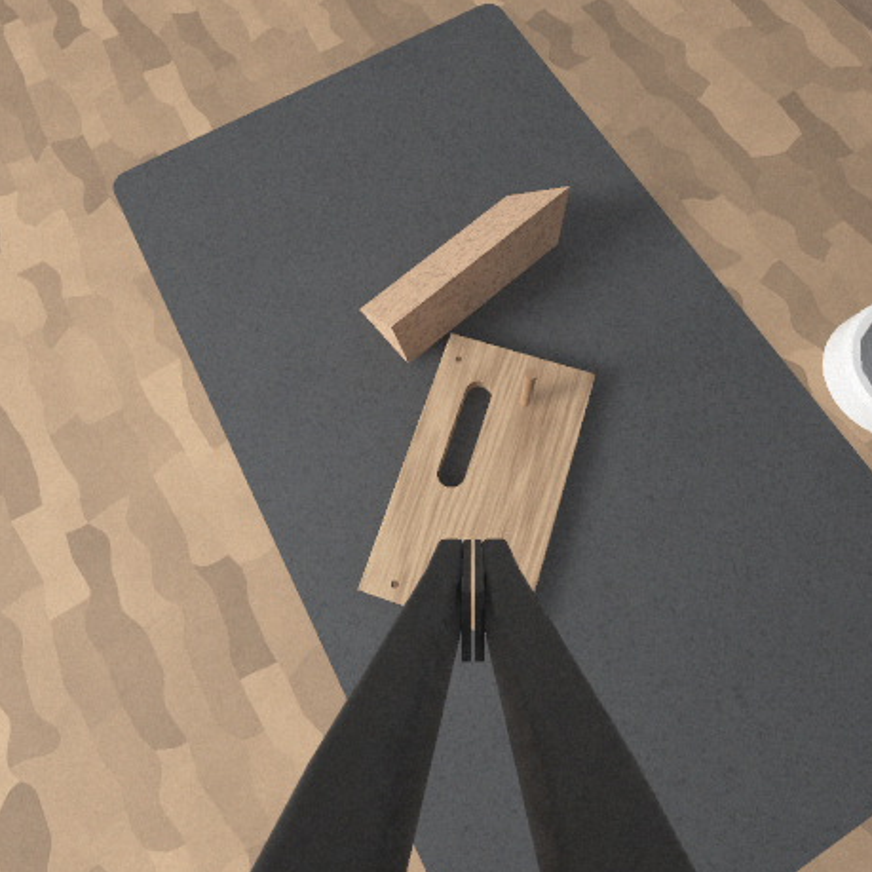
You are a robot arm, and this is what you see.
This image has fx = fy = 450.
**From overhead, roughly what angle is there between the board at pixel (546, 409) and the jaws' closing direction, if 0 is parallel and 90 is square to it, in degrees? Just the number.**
72

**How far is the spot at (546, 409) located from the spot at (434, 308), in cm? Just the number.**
9.2

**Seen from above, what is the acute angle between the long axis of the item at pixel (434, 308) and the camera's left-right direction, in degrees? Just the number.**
40

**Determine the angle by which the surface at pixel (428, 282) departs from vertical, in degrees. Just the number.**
46

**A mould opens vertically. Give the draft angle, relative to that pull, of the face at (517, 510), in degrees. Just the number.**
90

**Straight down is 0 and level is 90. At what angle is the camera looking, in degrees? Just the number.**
15

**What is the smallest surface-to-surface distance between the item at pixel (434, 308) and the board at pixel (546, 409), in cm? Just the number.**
0.6

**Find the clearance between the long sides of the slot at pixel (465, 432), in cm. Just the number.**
1.8

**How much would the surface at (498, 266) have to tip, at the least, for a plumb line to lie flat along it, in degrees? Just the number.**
0

